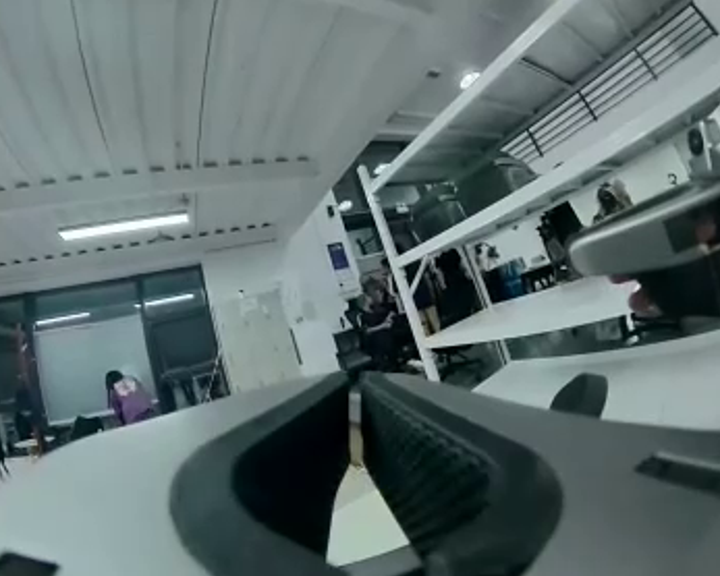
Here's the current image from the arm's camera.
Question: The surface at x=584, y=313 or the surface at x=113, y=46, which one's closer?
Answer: The surface at x=584, y=313

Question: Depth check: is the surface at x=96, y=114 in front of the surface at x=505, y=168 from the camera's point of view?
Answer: No

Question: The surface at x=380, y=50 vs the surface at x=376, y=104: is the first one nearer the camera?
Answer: Yes

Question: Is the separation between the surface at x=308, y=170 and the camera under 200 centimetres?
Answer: No

